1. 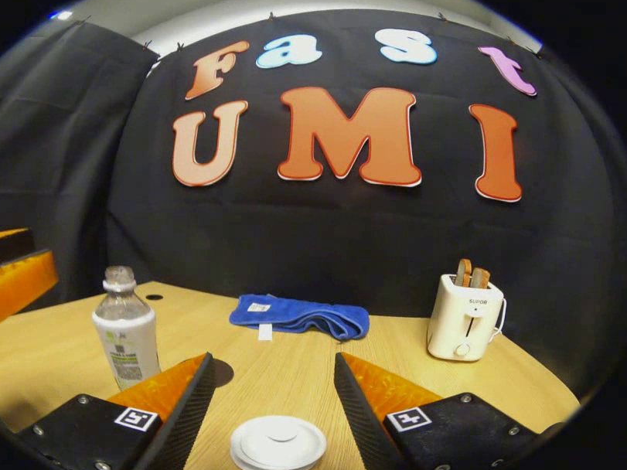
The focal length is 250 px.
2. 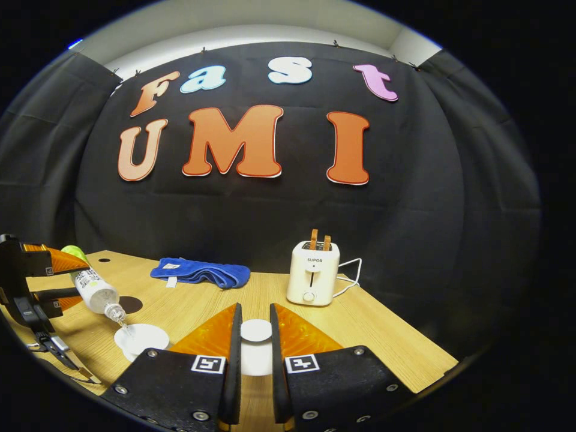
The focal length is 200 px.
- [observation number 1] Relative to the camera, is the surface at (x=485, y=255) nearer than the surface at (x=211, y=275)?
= yes
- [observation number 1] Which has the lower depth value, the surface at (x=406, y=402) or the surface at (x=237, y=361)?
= surface at (x=406, y=402)
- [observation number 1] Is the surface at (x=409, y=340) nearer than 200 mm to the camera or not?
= no
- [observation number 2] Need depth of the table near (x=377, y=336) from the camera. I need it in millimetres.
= 286
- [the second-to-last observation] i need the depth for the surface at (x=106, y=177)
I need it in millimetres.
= 672
